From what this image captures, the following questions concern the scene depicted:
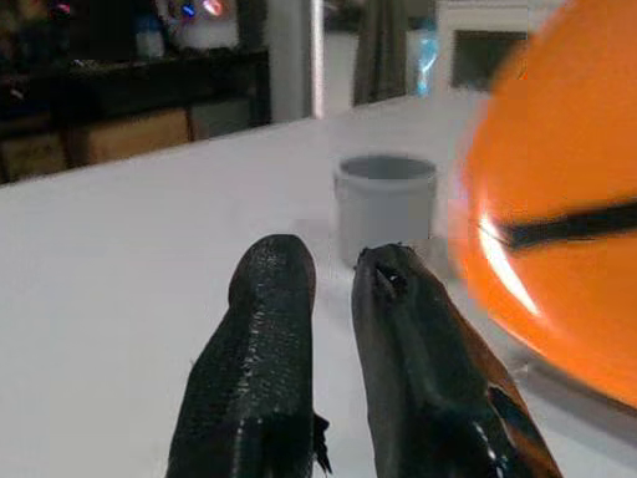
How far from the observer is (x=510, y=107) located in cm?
27.8

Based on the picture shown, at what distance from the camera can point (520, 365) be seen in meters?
0.285

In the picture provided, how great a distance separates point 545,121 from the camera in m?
0.270

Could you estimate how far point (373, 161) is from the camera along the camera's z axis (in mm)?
409

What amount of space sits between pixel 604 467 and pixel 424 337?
221 mm

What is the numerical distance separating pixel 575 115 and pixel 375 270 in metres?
0.222

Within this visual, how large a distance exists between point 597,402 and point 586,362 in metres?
0.044

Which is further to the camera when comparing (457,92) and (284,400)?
(457,92)

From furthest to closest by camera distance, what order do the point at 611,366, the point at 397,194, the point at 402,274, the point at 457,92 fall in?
the point at 457,92 > the point at 397,194 > the point at 611,366 > the point at 402,274

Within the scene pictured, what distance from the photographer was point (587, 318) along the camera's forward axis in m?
0.245

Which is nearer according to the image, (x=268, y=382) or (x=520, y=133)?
(x=268, y=382)

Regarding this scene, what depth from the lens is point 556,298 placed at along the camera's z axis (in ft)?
0.839

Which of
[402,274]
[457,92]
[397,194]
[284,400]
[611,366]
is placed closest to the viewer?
[284,400]

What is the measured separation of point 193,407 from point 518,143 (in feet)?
0.845

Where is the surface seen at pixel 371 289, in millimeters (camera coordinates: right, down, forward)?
(9, 9, 87)

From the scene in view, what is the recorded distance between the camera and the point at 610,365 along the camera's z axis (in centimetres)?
23.2

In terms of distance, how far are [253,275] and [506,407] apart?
0.132 ft

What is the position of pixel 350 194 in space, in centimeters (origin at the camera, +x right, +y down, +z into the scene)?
(2.2, -3.1, 35.9)

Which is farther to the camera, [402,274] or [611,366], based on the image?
[611,366]

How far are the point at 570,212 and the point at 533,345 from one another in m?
0.070

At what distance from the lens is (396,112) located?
0.919 meters

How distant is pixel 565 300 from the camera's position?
0.253 metres

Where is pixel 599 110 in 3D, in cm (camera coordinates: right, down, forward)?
(13.9, -6.4, 25.5)
